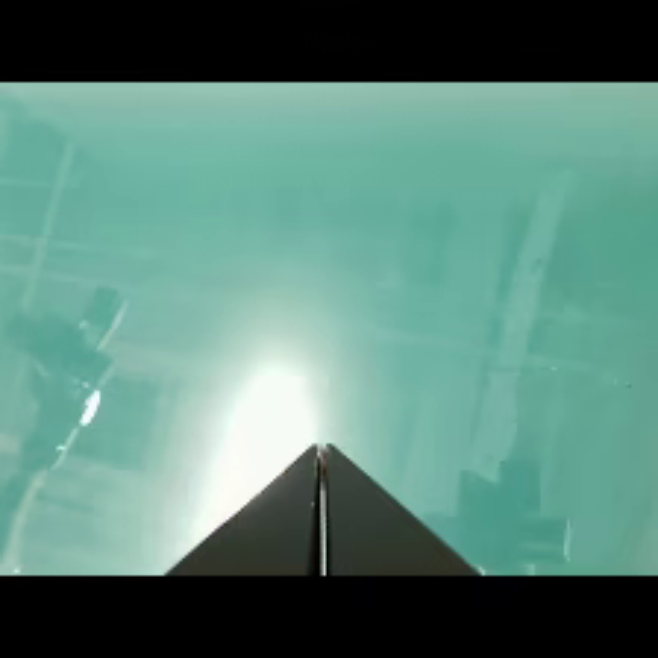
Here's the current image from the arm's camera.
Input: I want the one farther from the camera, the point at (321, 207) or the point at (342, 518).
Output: point at (321, 207)
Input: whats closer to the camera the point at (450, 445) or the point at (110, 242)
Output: point at (450, 445)
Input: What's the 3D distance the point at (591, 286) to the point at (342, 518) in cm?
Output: 29.3
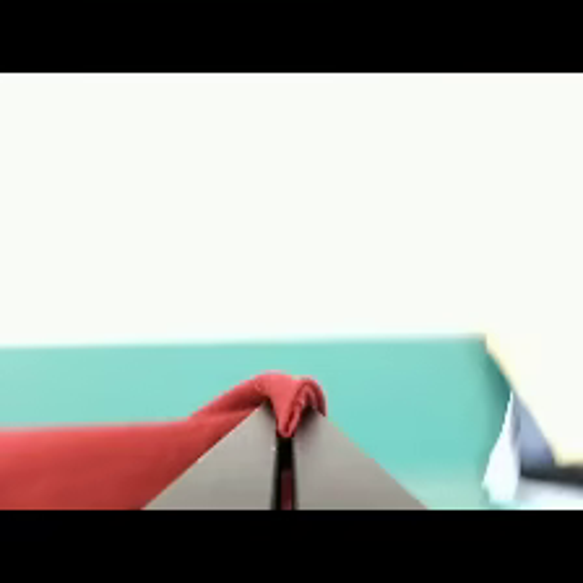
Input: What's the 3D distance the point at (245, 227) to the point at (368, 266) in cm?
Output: 17.0
